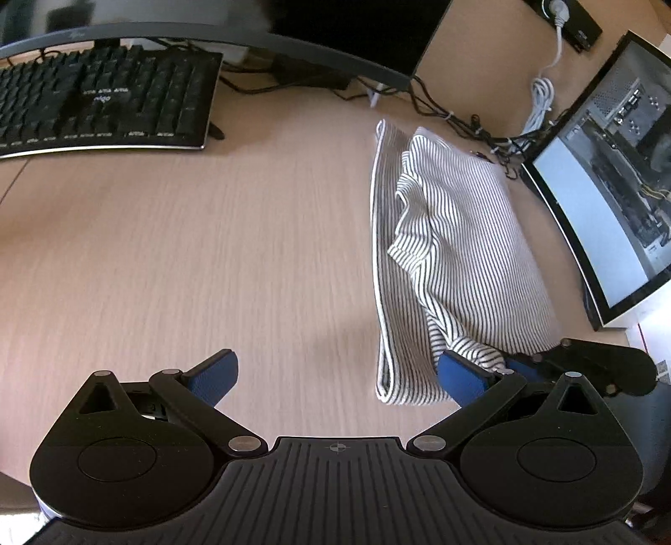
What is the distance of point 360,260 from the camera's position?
9.91 inches

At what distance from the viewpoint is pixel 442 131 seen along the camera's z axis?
0.459 meters

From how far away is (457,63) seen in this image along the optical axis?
40.8 cm

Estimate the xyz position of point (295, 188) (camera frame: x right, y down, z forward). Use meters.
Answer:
(-0.034, -0.080, 0.269)

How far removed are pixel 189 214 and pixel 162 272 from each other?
5.3 cm

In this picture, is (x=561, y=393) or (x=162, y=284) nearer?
(x=561, y=393)

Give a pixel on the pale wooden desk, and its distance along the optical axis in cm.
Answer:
[189, 235], 20.8 cm

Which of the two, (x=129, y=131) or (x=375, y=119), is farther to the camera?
(x=375, y=119)

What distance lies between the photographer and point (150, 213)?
20.4 centimetres

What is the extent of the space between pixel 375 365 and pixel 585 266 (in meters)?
0.407

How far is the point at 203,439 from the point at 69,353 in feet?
0.484

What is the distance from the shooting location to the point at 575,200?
40.1 centimetres

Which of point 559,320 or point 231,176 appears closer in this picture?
point 231,176

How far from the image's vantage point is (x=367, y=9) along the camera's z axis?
0.201 metres

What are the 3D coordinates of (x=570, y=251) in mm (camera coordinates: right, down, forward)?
(415, -49, 443)

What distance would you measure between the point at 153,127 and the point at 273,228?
14.5 cm

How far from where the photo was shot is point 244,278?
20.8cm

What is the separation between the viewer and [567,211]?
0.417 m
